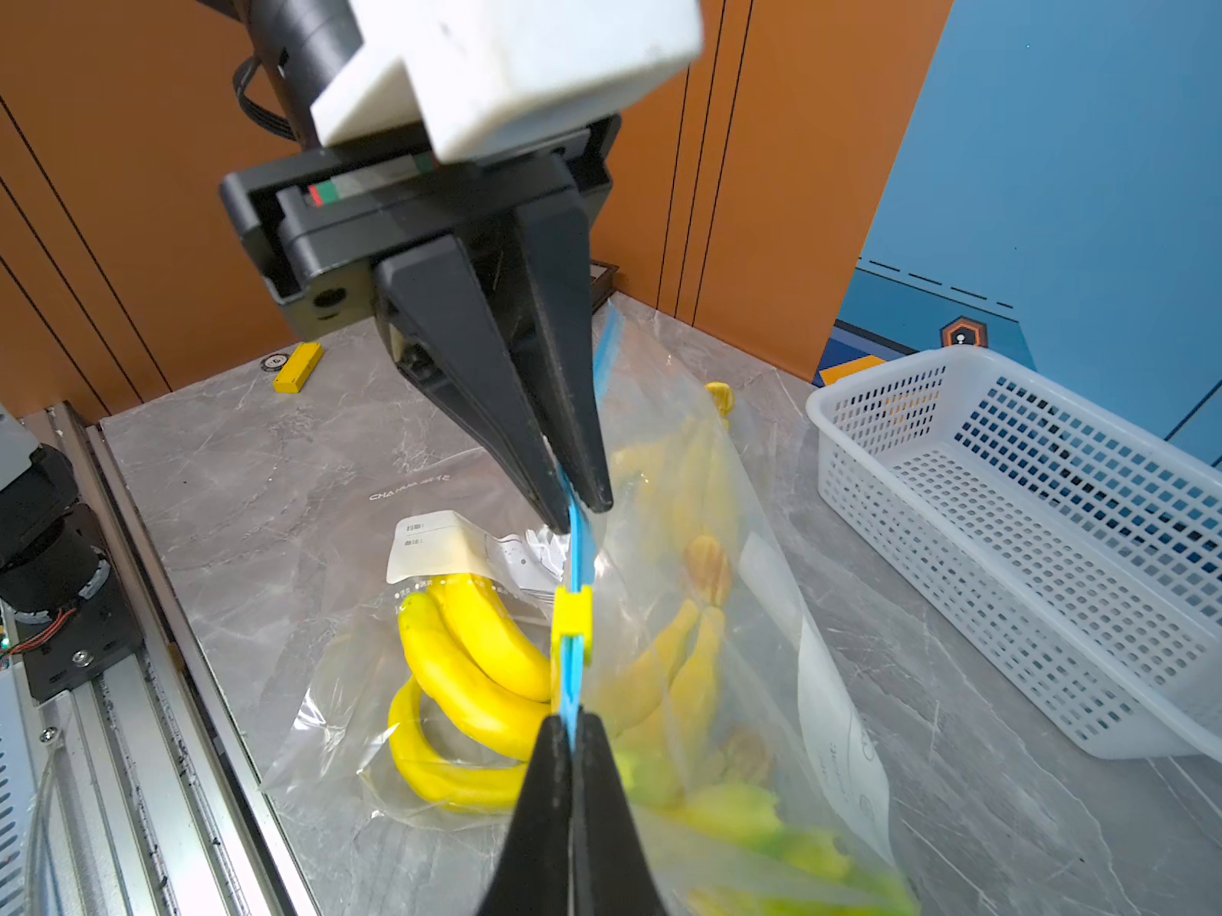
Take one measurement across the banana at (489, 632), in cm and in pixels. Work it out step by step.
True size ≈ 10.1 cm
Edges: (446, 576), (541, 701)
Size in pixels = √((541 - 446)² + (701 - 576)²) = 157 px
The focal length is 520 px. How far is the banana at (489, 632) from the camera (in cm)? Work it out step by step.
Depth = focal length · true size / size in pixels = 520 · 10.1 / 157 = 33.5 cm
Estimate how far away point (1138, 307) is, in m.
0.47
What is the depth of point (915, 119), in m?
0.52
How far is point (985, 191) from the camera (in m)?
0.51
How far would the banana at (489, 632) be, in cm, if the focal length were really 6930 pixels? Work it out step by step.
Depth = focal length · true size / size in pixels = 6930 · 10.1 / 157 = 445.8 cm
